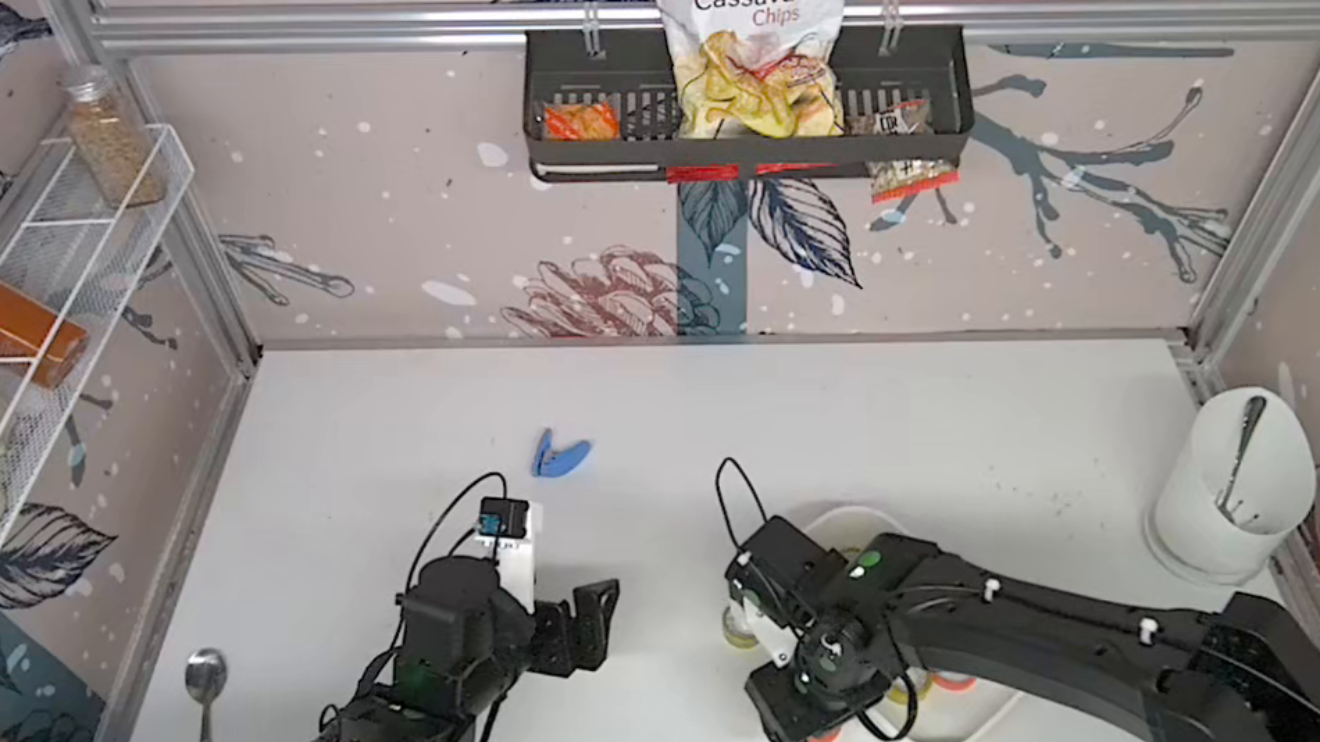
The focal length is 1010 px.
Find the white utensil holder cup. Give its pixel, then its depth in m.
(1237, 489), 0.976 m
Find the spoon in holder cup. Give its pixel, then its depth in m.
(1251, 418), 0.964 m
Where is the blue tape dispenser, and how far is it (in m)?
(552, 460), 1.092 m
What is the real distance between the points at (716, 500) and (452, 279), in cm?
60.0
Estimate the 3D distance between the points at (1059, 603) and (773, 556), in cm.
21.2
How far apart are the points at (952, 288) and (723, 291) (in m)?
0.279
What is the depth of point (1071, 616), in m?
0.552
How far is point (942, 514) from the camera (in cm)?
107.4
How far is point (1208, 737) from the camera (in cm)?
46.0
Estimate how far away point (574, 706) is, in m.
0.929
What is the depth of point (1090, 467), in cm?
110.6
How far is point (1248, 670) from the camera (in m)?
0.484
